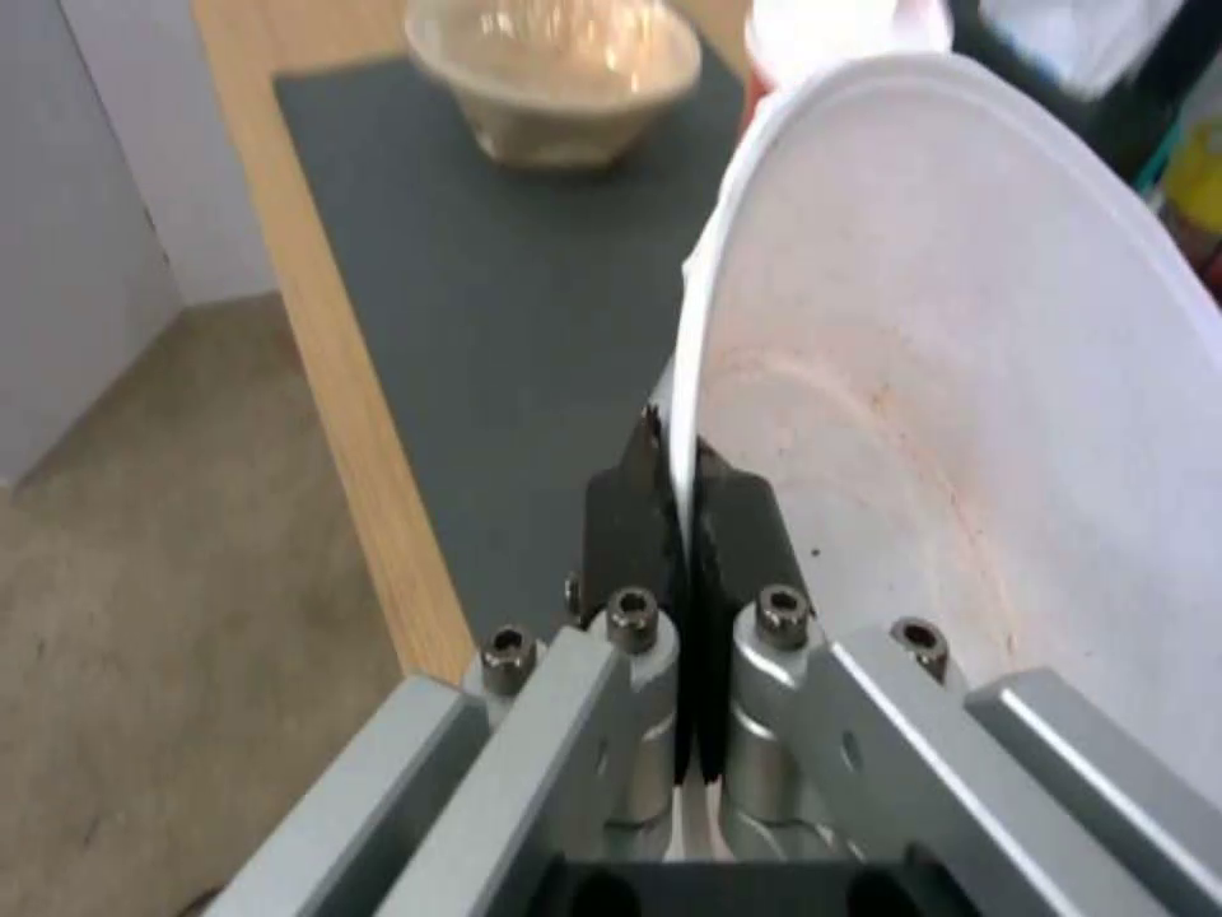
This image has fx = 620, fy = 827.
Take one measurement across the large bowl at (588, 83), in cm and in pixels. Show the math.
Real span ≈ 16.9 cm
Opposite edges: (446, 83), (694, 83)
Span in the image = 694 - 446 = 248 px
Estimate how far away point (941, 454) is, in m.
0.21
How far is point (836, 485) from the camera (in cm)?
19.9
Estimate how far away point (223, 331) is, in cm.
122.2
